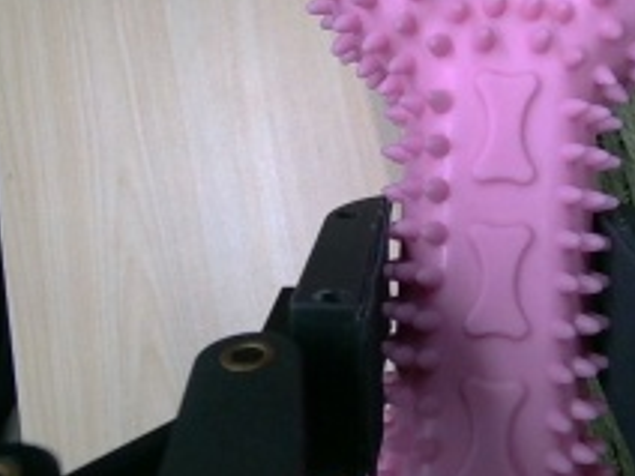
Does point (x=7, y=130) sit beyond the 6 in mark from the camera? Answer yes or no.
Yes
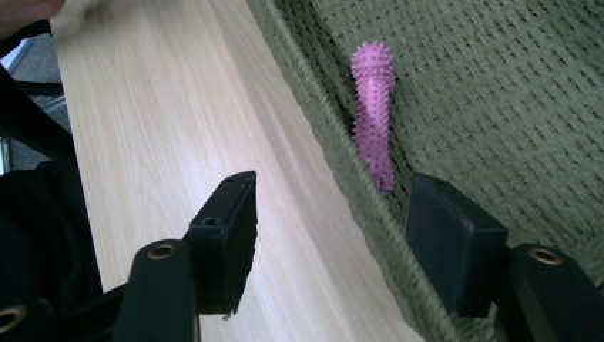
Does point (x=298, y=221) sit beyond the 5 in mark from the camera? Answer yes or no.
Yes
